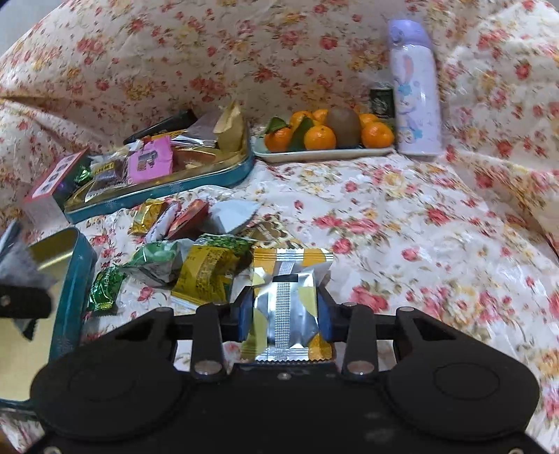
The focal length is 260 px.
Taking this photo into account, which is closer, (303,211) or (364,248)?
(364,248)

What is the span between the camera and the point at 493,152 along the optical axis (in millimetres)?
234

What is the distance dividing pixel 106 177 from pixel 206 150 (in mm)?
141

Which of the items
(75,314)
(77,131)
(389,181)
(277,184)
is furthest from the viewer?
(77,131)

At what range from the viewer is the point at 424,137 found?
0.931ft

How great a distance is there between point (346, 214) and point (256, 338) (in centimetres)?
15.1

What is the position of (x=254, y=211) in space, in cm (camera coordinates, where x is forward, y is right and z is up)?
(20.1, -2.5, 1.4)

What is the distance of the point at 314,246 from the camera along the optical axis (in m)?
0.209

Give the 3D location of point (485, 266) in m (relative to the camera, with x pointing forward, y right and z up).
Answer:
(0.159, 0.156, -0.029)

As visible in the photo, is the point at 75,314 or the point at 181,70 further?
the point at 181,70

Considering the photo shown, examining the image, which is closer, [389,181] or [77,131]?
[389,181]

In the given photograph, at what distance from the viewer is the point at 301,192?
27.0 cm

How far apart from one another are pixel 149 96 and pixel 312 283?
0.425 m

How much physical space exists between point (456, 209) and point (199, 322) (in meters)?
0.252

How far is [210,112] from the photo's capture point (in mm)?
387

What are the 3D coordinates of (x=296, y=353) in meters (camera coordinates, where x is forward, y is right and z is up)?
(0.114, 0.005, -0.059)

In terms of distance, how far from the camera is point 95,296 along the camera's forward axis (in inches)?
6.84

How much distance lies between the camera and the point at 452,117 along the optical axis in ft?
0.975

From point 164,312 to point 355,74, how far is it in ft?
1.345

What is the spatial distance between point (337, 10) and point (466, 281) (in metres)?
0.370

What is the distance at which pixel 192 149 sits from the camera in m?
0.312

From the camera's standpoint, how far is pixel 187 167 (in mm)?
301

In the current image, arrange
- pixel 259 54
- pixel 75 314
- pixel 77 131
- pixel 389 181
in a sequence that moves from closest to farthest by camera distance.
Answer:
pixel 75 314
pixel 389 181
pixel 259 54
pixel 77 131
